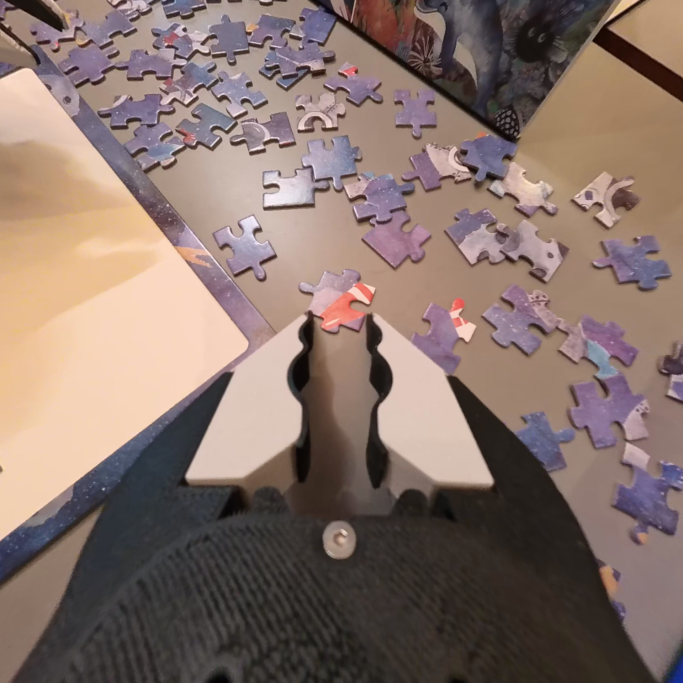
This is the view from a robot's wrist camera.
### How far into the scene is the surface at [605, 108], counting from the camera? No need to be exact. Reply in plain English.
Around 8 in.

### Checking: how far is the surface at [605, 108] from the surface at [650, 409]? No need to be exact. Reply in plain English.
I get 8 in.

### how far behind the surface at [522, 322], depth-wise, is the surface at [564, 181]? No need to be exact. Reply in plain English.
Around 1 in deeper.

### In this image, is the surface at [16, 266] over 3 in away from the camera?
yes

### From this vantage point, how far off is the surface at [480, 274]? No need to be exact. Reply in plain English.
Depth: 6 in.

### From the camera, how far is the surface at [614, 426]? No need to be exact. Reply in plain English.
Roughly 6 in.

### How far away from the viewer does the surface at [650, 409] sit? No need to be exact. Reply in plain English.
About 6 in from the camera.

